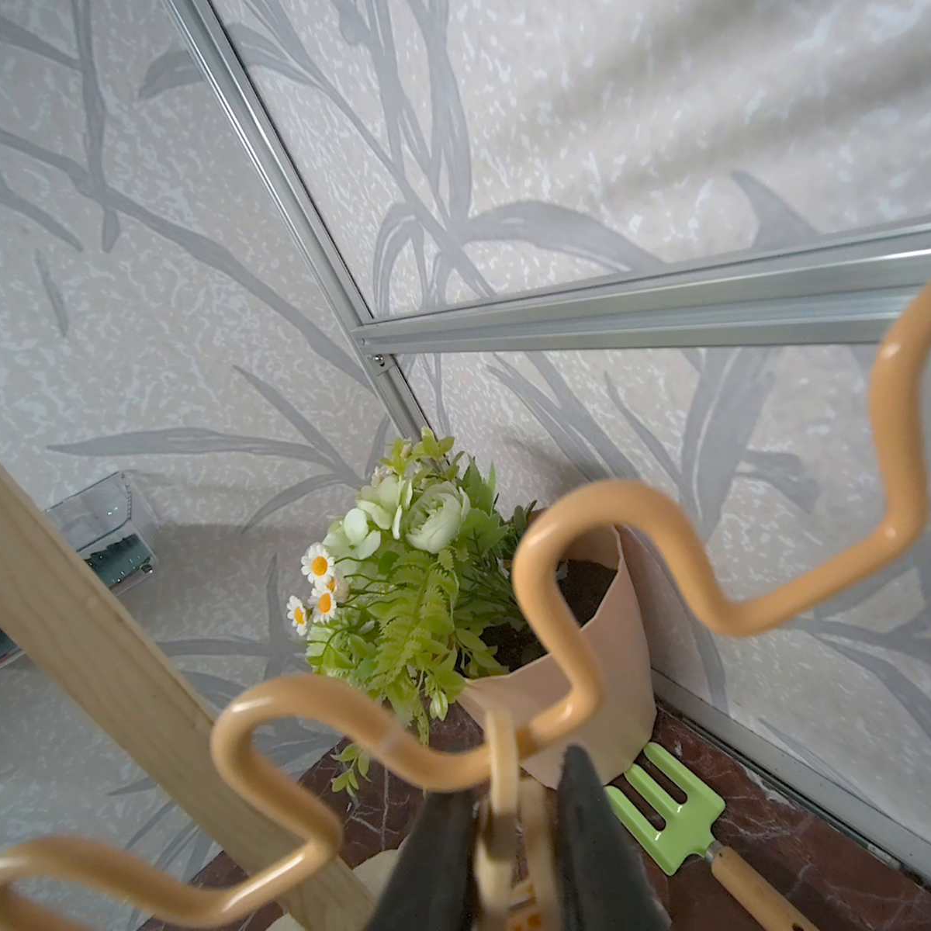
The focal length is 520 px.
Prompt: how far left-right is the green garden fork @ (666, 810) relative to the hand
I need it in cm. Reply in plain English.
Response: With respect to the gripper tips, the lateral displacement of the green garden fork @ (666, 810) is 13 cm to the right.

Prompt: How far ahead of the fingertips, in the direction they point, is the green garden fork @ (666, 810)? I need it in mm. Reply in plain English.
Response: In the gripper's forward direction, the gap from the tips to the green garden fork @ (666, 810) measures 211 mm.

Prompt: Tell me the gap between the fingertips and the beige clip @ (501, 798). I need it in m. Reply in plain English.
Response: The beige clip @ (501, 798) lies roughly 0.02 m from the fingertips.

